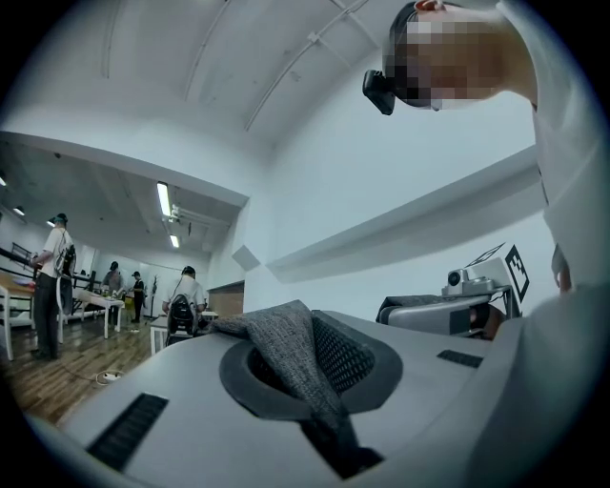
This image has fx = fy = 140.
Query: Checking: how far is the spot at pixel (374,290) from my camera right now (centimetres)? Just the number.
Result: 57.8
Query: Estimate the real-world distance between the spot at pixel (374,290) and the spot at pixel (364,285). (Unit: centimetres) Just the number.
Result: 5.2
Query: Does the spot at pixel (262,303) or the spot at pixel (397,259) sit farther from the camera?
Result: spot at pixel (262,303)
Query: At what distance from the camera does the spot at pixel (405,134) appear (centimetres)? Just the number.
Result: 49.1
